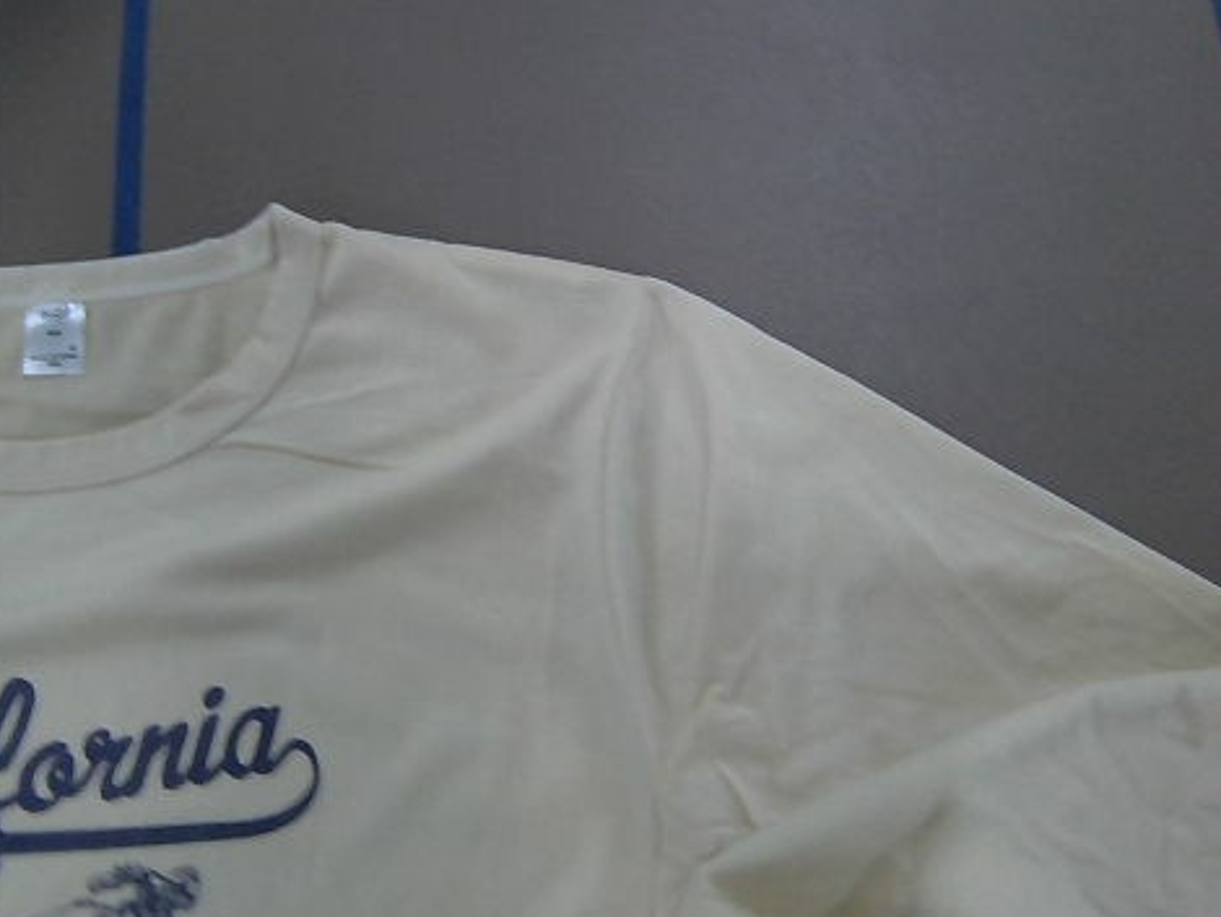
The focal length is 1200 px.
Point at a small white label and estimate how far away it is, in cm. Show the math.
Position in the image: (53, 351)
Opposite edges: (54, 305), (54, 375)
Apparent span = 375 - 305 = 70 px
Physical span ≈ 2.6 cm
Depth = focal length * physical span / apparent span = 1200 * 2.6 / 70 = 44.6 cm
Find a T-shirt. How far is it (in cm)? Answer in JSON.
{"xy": [289, 624], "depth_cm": 38.3}
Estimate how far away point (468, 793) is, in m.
0.363
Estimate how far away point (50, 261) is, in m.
0.430
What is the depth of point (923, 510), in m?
0.381
